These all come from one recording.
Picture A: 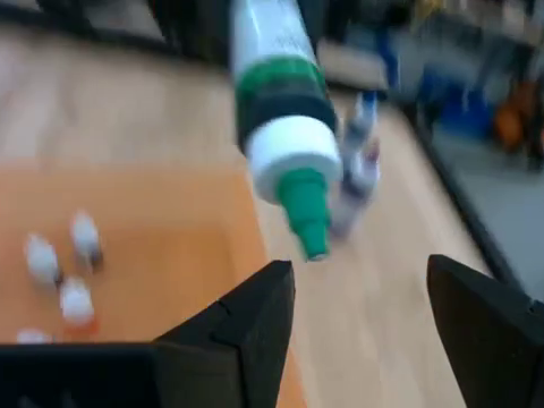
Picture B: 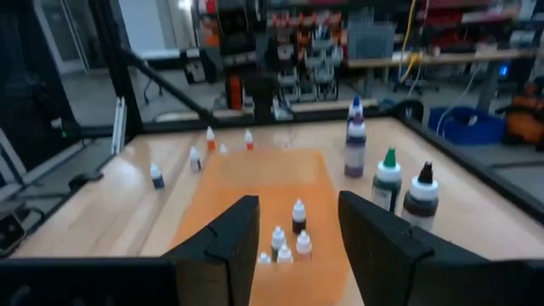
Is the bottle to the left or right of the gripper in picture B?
Right
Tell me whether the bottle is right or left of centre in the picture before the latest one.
Right
